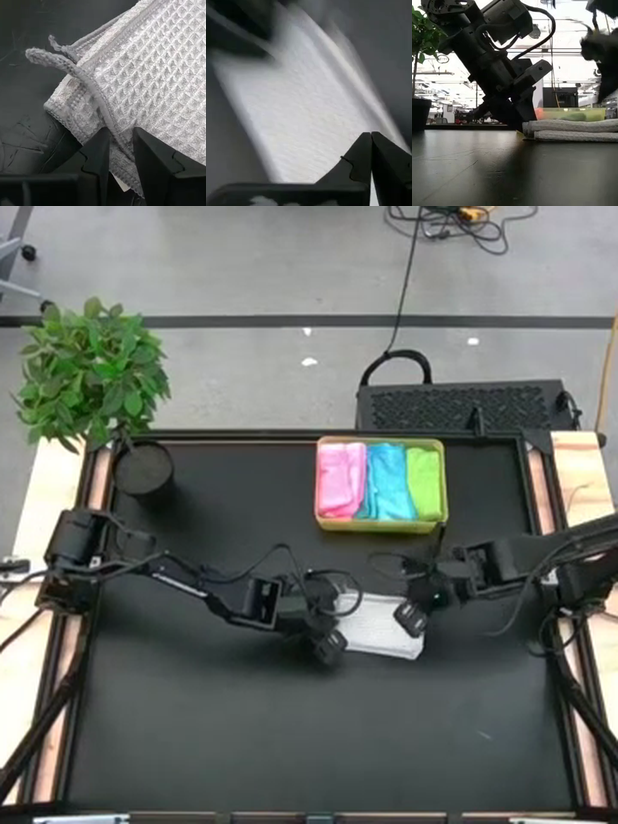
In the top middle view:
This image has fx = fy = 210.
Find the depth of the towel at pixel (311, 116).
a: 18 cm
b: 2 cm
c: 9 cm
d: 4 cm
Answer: a
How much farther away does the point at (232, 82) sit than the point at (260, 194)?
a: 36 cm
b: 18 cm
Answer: b
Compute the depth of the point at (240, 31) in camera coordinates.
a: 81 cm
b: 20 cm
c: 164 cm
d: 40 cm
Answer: b
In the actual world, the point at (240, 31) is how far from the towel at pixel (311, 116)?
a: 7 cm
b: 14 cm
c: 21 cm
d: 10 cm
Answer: d
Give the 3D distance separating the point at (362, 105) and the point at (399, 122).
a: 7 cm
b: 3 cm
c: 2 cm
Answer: b
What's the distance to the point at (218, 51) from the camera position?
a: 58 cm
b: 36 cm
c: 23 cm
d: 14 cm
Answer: c
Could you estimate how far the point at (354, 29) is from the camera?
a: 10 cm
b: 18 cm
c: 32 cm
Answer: b
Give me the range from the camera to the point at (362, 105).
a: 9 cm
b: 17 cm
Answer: b
